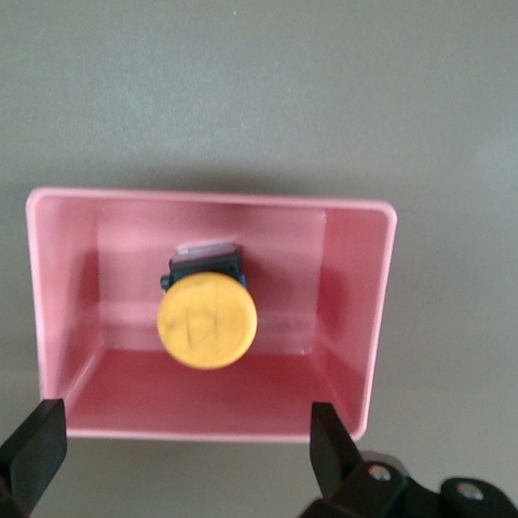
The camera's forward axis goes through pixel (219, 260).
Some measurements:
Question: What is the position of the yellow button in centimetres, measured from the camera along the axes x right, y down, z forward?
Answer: (-0.5, 2.1, 15.8)

